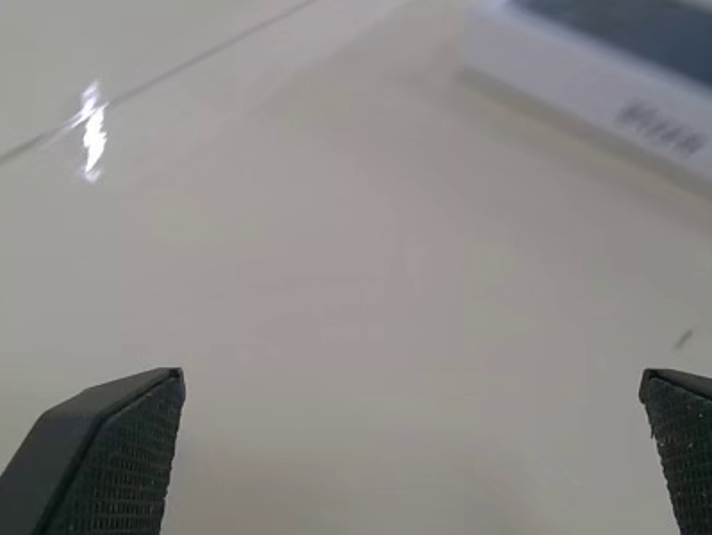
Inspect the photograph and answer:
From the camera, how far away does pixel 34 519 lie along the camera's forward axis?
0.194ft

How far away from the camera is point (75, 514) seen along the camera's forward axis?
6.3 cm

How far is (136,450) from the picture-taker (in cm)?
8.1

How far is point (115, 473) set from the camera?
0.074 m
